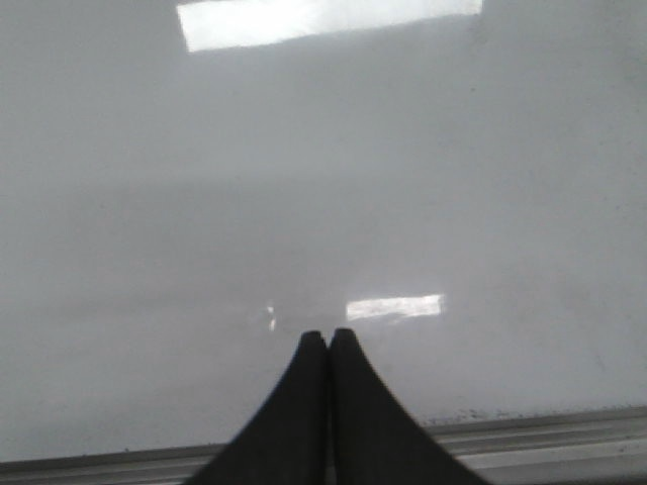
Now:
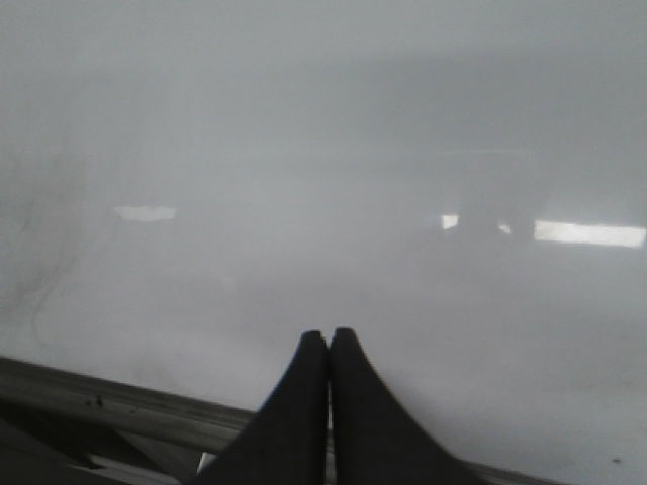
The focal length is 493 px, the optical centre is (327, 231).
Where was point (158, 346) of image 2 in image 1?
out of view
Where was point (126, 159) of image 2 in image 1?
out of view
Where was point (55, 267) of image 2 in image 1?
out of view
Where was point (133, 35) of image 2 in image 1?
out of view
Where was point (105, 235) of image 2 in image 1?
out of view
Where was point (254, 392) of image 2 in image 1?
out of view
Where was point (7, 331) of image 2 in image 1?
out of view
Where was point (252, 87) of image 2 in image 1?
out of view
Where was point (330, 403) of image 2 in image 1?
on the gripper
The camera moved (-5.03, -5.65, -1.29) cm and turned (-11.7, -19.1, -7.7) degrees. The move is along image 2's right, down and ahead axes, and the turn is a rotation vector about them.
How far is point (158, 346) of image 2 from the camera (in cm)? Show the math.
Same point in image 1: out of view, so can't triangulate
Depth by eye ≈ 21.1 cm
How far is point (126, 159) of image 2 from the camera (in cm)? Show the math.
Same point in image 1: out of view, so can't triangulate
Depth by eye ≈ 20.3 cm
